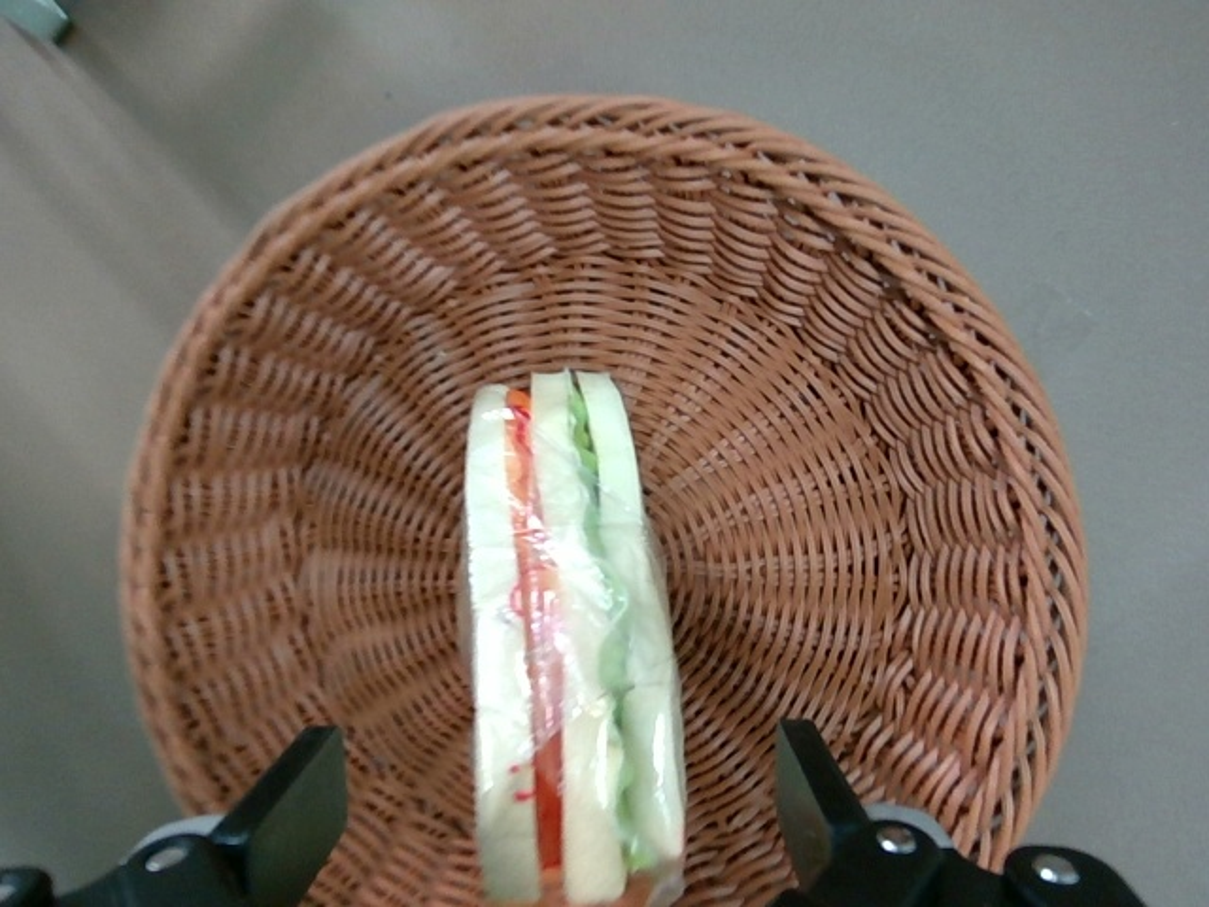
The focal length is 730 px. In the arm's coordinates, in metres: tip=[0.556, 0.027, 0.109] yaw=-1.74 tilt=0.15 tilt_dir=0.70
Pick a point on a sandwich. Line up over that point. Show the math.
Sandwich: at (567, 662)
Spot straight below the gripper: (560, 690)
Gap right in the image ~ 0.001 m
Gap up in the image ~ 0.005 m
Image right, in the arm's axes = (cos(yaw), sin(yaw)) = (cos(-1.74), sin(-1.74)) = (-0.168, -0.986)
Image up, in the arm's axes = (-sin(yaw), cos(yaw)) = (0.986, -0.168)
Move = gap right * image right + gap up * image up = 0.001 * (-0.168, -0.986) + 0.005 * (0.986, -0.168) = (0.005, -0.002) m
Goal = tip + move = (0.556, 0.027) + (0.005, -0.002) = (0.561, 0.025) m
Length of the move = sqrt(0.005**2 + (-0.002)**2) = 0.005 m
Lined up before the move (within 0.02 m)? 0.005 < 0.02, so yes
